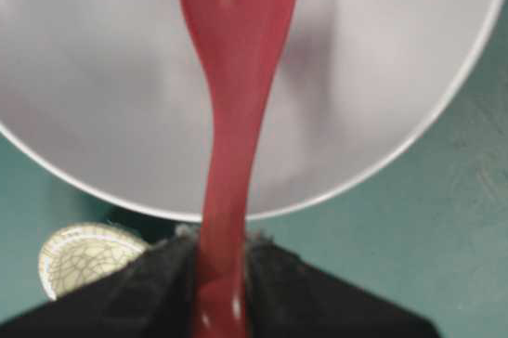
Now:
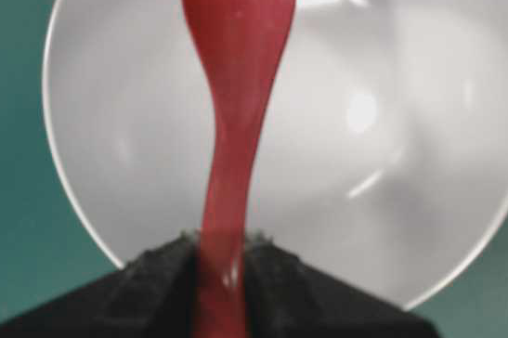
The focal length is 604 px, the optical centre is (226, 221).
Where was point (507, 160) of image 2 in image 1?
[469, 14]
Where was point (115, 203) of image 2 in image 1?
[4, 66]
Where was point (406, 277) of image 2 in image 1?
[345, 151]
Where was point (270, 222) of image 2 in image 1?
[193, 84]
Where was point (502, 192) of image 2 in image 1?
[460, 54]
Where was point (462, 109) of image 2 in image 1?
out of view
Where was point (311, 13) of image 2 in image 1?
out of view
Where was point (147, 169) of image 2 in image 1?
[41, 21]
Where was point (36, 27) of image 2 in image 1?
out of view
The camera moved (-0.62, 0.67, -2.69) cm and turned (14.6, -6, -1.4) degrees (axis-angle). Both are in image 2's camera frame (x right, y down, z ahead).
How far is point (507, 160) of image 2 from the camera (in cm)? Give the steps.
Same point in image 1: (469, 14)
Lens distortion: small
Corrected for the turn = (469, 14) rotated by (-14.6, 6, 1.4) degrees = (534, 176)
Parallax in x = 534 − 507 = 27 px
Pixels from centre = 534 − 226 = 308 px
Depth = (focal length × move right − pixels from centre × move ahead) ÷ parallax = (604 × (-0.62) − 308 × (-2.69)) ÷ 27 = (-374.48 − (-828.52)) ÷ 27 = 454.04 ÷ 27 = 16.8 cm
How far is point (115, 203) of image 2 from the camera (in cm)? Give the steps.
Same point in image 1: (4, 66)
Lens distortion: small
Corrected for the turn = (4, 66) rotated by (-14.6, 6, 1.4) degrees = (81, 221)
Parallax in x = 81 − 115 = -34 px
Pixels from centre = 81 − 226 = -145 px
Depth = (focal length × move right − pixels from centre × move ahead) ÷ parallax = (604 × (-0.62) − (-145) × (-2.69)) ÷ (-34) = (-374.48 − 390.05) ÷ (-34) = -764.53 ÷ (-34) = 22.5 cm
